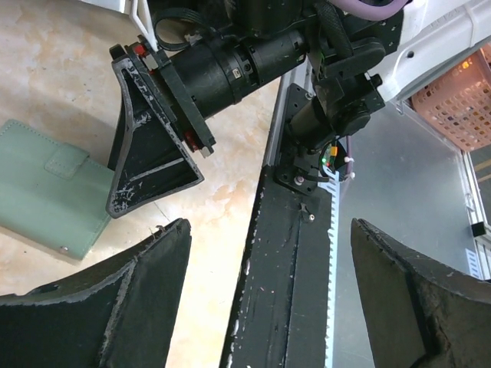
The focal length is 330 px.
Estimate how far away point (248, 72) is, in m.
0.261
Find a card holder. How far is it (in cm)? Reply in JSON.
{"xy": [32, 184], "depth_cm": 26.2}
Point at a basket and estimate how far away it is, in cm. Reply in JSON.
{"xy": [456, 103], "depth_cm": 74.0}
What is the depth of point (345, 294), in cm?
42.7
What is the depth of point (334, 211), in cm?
47.8
